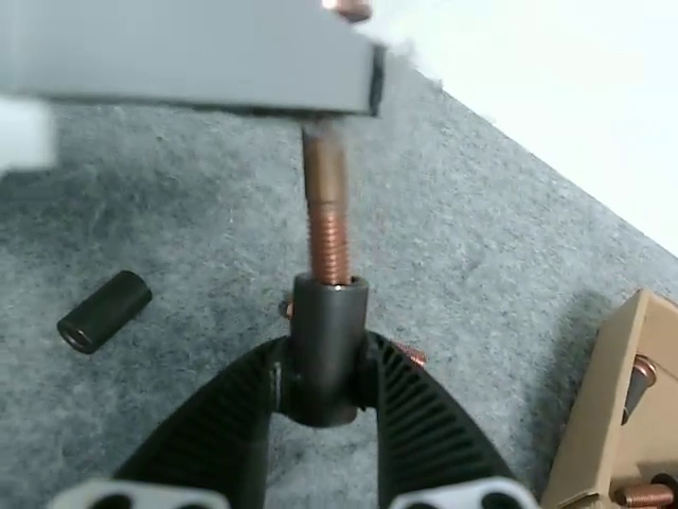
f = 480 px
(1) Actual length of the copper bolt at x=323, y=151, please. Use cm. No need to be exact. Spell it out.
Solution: four centimetres
